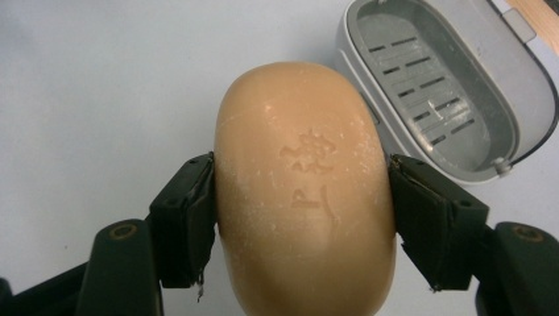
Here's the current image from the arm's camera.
- checking depth order, the grey oval plastic soap box near (455, 84) or the tan soap bar near (303, 191) nearer the camera? Tell me briefly.
- the tan soap bar
- Can you tell how far pixel (298, 116) is from the camera? Round it. Tell me briefly.
- Depth: 0.08 m.
- Is the separation between pixel (120, 77) and the camera under 0.09 m?
- no
- Compare the depth of pixel (112, 175) and pixel (332, 285). Which is farther? Tell me briefly.
- Pixel (112, 175).
- What's the length of the vector from pixel (112, 175) to the grey oval plastic soap box near (455, 84)? Round it. Tell me briefly.
- Approximately 0.23 m.
